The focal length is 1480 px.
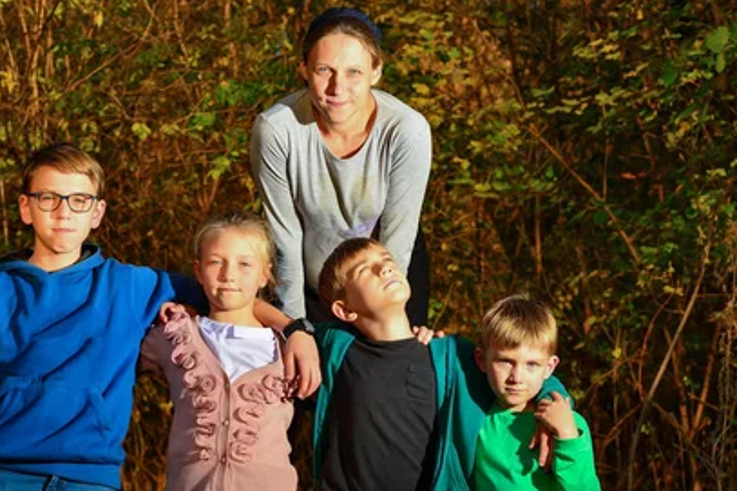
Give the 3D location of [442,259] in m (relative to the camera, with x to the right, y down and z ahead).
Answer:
(0.33, 0.07, 6.67)

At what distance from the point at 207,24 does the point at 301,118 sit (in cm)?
284

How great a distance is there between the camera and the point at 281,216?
12.2ft

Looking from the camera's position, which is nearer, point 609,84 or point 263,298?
point 263,298

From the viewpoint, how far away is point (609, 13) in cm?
659

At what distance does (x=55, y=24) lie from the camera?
6265 millimetres

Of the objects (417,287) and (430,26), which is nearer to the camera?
(417,287)

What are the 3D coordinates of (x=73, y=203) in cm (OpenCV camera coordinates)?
(-69, -10, 346)

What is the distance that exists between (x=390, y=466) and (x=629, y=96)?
3.01 metres

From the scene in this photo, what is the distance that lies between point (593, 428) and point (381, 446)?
12.0 feet

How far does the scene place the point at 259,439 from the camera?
3.31m

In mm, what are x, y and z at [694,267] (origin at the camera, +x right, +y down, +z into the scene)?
(1333, 89, 6107)

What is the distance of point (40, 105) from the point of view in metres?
6.02

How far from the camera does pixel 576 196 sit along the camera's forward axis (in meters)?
6.80

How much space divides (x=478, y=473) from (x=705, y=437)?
358 cm

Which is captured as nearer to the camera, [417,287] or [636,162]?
[417,287]

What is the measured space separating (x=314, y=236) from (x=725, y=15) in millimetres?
2844

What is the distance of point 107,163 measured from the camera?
20.8ft

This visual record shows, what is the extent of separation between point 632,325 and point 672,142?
885 millimetres

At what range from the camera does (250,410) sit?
10.9 ft

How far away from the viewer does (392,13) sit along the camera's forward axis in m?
6.39
